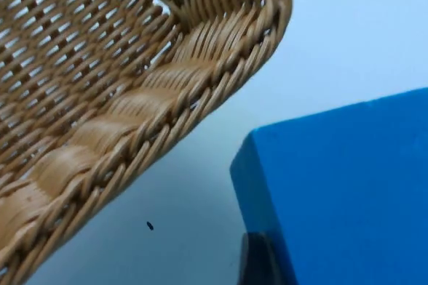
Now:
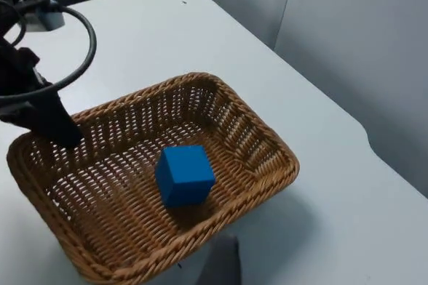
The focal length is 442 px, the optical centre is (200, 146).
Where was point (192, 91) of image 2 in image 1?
out of view
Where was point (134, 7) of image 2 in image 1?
out of view
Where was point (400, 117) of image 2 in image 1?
out of view
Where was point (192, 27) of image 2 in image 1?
out of view
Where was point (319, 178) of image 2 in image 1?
[392, 60]
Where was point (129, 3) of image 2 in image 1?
out of view
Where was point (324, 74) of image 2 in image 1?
out of view
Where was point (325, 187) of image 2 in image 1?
[399, 76]
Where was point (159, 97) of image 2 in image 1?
out of view
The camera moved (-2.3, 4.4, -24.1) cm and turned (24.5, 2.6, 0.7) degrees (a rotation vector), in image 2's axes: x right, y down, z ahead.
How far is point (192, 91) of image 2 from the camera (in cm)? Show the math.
Match in image 1: out of view, so can't triangulate
Estimated depth: about 62.3 cm
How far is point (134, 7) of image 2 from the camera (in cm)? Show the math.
Match in image 1: out of view, so can't triangulate
Estimated depth: about 82.2 cm
